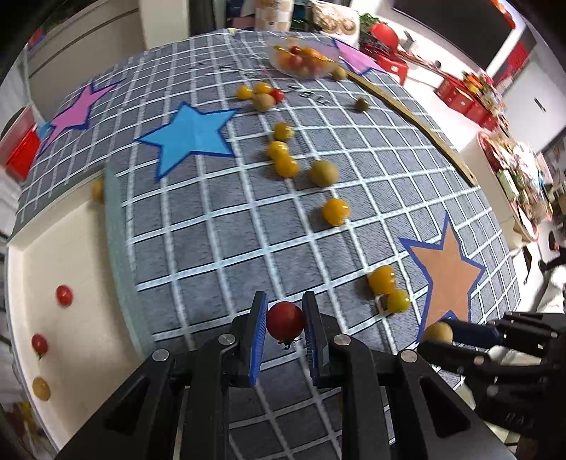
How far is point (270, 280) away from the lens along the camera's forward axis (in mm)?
168

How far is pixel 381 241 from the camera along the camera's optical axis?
19.5cm

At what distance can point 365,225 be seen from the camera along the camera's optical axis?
0.648ft

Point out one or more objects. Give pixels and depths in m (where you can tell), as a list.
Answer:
- grey checked cloth (212, 247): 0.170 m
- cream tray (70, 265)
- red cherry tomato (284, 320): 0.111 m

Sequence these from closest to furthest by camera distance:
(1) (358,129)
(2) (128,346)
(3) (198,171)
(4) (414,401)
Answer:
1. (4) (414,401)
2. (2) (128,346)
3. (3) (198,171)
4. (1) (358,129)

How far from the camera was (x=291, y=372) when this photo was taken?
0.145 metres

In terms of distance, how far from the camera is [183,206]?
0.179 metres

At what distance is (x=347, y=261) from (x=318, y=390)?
112mm

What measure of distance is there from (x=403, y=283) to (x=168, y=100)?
1.210 ft

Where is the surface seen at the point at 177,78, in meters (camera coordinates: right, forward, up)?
(-0.179, 0.253, 0.270)

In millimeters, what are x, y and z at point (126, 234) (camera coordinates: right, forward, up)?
(-146, 162, 6)

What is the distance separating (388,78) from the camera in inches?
12.96

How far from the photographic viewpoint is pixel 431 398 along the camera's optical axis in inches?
1.80

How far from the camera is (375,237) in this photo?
195 millimetres

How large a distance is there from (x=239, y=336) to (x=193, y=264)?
0.098 m

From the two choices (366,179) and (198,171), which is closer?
(198,171)

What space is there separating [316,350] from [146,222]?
177 millimetres

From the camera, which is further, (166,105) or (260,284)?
(166,105)
